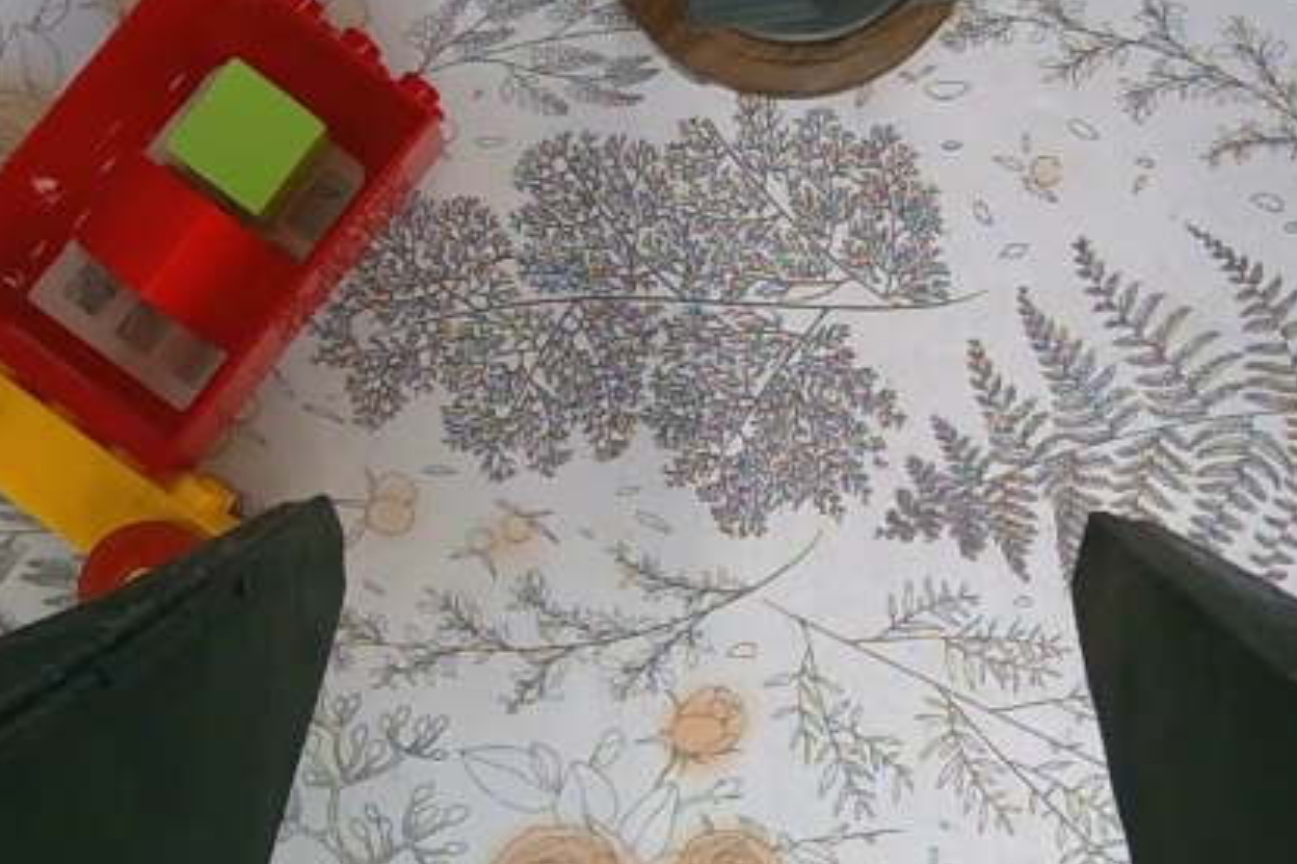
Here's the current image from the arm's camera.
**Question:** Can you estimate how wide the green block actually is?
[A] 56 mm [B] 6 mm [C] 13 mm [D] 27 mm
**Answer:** D

